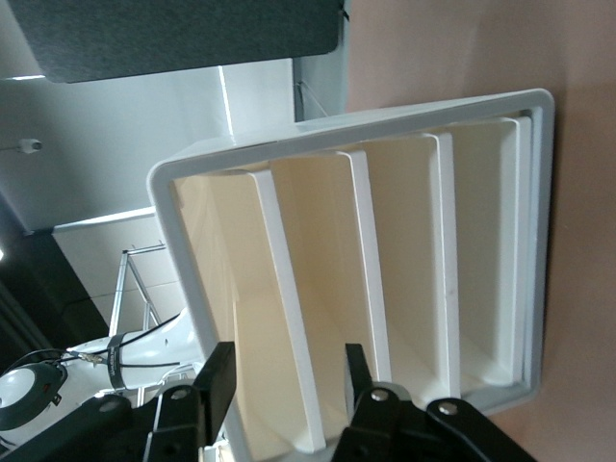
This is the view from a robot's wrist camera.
(1) Find the real distance, not the image one, between the spot at x=518, y=189 and the spot at x=32, y=367. (Unit: m) Answer in a sentence.
Solution: The spot at x=518, y=189 and the spot at x=32, y=367 are 0.748 m apart.
(2) Which one is less deep in the scene, the spot at x=67, y=442 or the spot at x=496, y=103? Answer in a sentence.
Solution: Measured from the camera, the closer of the spot at x=67, y=442 and the spot at x=496, y=103 is the spot at x=67, y=442.
(3) How far from the spot at x=387, y=405 is the spot at x=67, y=442 in m? Answer in a sentence.
Solution: The 3D distance between the spot at x=67, y=442 and the spot at x=387, y=405 comes to 0.086 m.
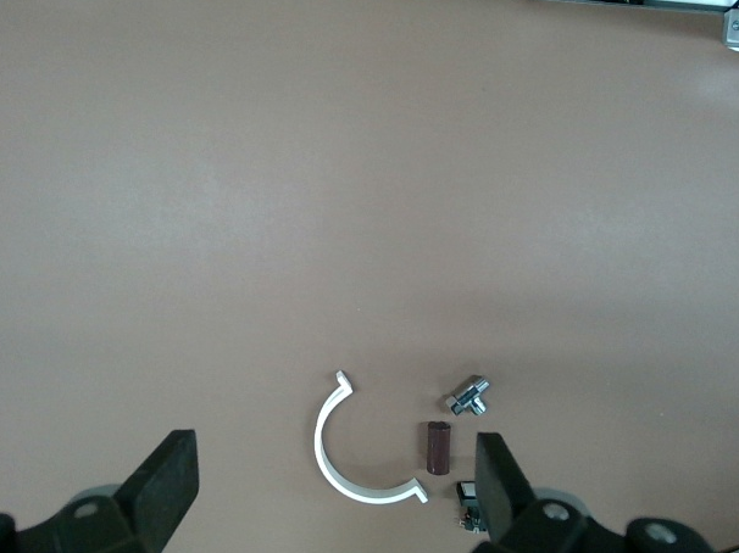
(4) Find the real distance, not the image one, between the white curved clip at pixel x=327, y=471 and the spot at x=396, y=537. (Unit: m) Answer in a sentence.
Solution: The white curved clip at pixel x=327, y=471 and the spot at x=396, y=537 are 0.138 m apart.
(5) How far from the spot at x=238, y=152 is the spot at x=344, y=218 in m? Answer in a sentence.
Solution: The 3D distance between the spot at x=344, y=218 and the spot at x=238, y=152 comes to 0.156 m.
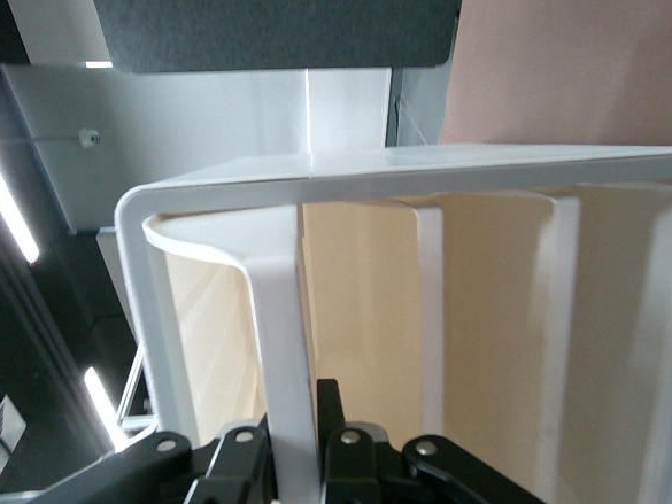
(6) Find the real distance, not the image one, between the white wall at pixel x=283, y=316 and the spot at x=640, y=91. (Unit: m) Answer in a sentence.
Solution: The white wall at pixel x=283, y=316 and the spot at x=640, y=91 are 0.288 m apart.
(7) How far from the spot at x=664, y=162 is the spot at x=221, y=45 in m? Answer in a sentence.
Solution: The 3D distance between the spot at x=221, y=45 and the spot at x=664, y=162 comes to 2.573 m.
